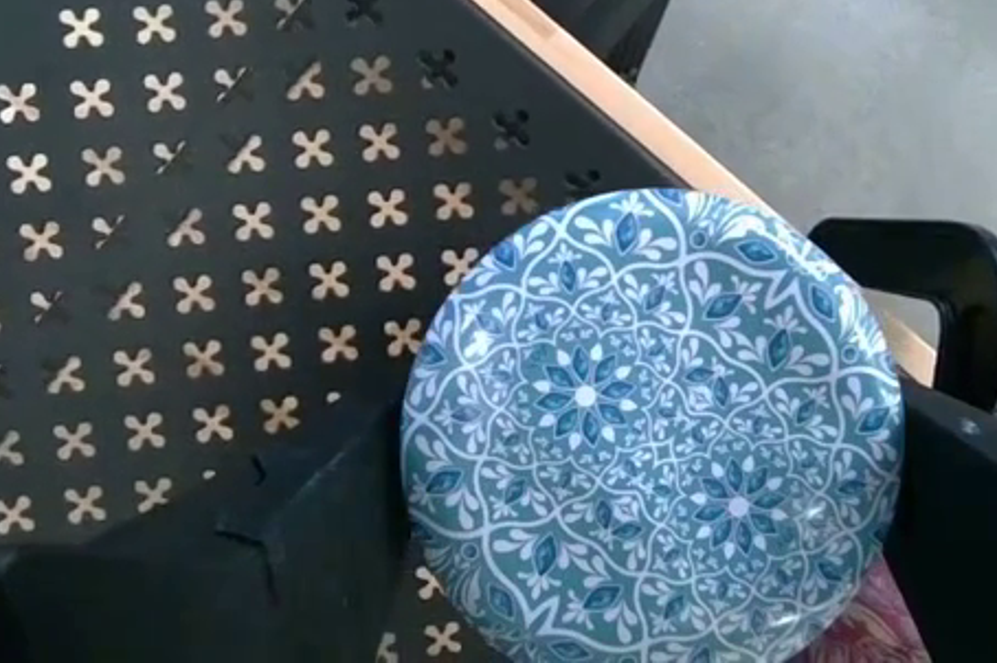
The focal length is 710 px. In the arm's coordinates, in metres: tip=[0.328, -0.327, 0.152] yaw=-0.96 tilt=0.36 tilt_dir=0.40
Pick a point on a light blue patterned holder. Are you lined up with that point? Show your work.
Light blue patterned holder: at (657, 420)
Spot straight below the gripper: (647, 391)
Offset right in the image ~ -0.003 m
Offset up in the image ~ 0.001 m
Image right, in the arm's axes = (cos(yaw), sin(yaw)) = (cos(-0.96), sin(-0.96)) = (0.574, -0.819)
Image up, in the arm's axes = (-sin(yaw), cos(yaw)) = (0.819, 0.574)
Move = offset right * image right + offset up * image up = -0.003 * (0.574, -0.819) + 0.001 * (0.819, 0.574) = (-0.001, 0.003) m
New position = tip + move = (0.328, -0.327) + (-0.001, 0.003) = (0.327, -0.324) m
Distance to move = sqrt((-0.001)**2 + 0.003**2) = 0.003 m
Lined up (within 0.02 m)? 0.003 < 0.02, so yes
